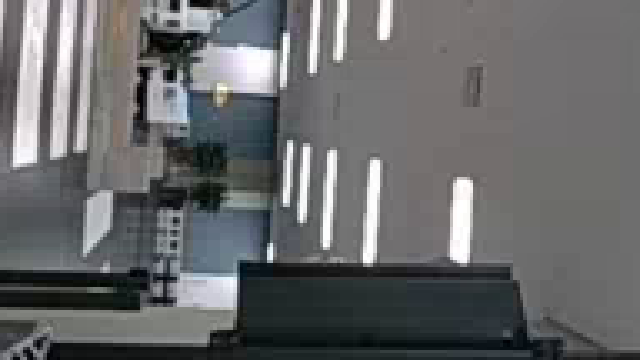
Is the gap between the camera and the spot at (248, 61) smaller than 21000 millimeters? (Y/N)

Y.

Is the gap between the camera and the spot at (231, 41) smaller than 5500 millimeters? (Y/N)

N.

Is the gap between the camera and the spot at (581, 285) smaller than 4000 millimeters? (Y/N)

Y.

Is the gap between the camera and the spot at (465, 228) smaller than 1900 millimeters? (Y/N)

N.

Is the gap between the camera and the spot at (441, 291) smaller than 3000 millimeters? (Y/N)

Y.

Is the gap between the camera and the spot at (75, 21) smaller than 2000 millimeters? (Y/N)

N.

